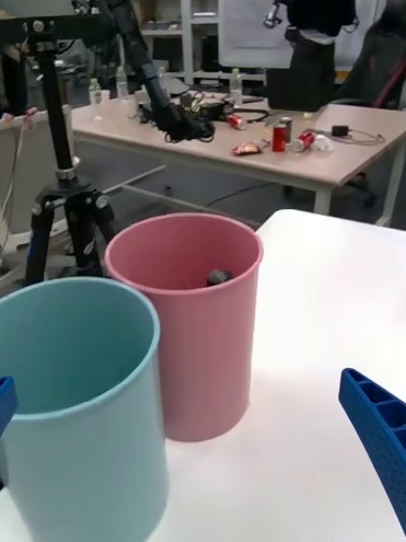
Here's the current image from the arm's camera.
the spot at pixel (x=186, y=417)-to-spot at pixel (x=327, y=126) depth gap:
1.53 metres.
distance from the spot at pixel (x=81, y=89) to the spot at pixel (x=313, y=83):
4.40 metres.
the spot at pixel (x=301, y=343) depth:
0.65 metres.
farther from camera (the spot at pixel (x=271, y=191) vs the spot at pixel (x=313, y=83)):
The spot at pixel (x=271, y=191).
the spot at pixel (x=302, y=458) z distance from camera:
0.49 metres.
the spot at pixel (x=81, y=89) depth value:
5.65 metres.
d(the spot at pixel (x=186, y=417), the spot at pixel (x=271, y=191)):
2.92 metres.
